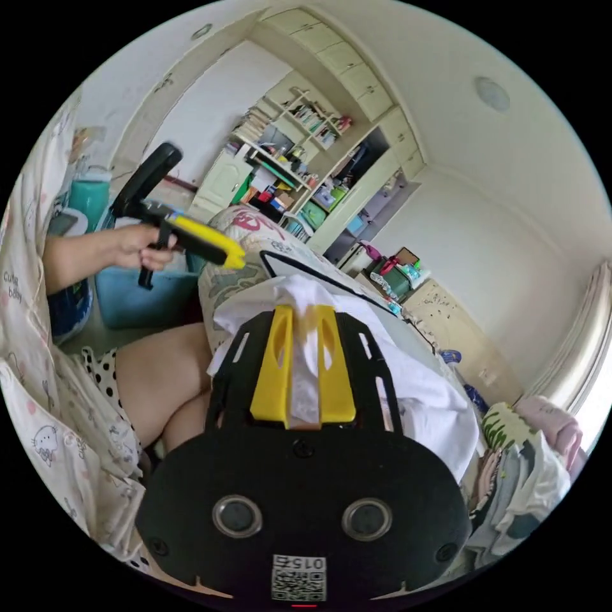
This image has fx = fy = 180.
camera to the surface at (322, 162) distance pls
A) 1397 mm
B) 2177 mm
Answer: B
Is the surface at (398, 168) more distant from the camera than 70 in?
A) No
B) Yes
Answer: B
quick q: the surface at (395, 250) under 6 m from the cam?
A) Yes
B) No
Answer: A
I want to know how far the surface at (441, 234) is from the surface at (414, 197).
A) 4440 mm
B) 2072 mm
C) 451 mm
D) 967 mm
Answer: D
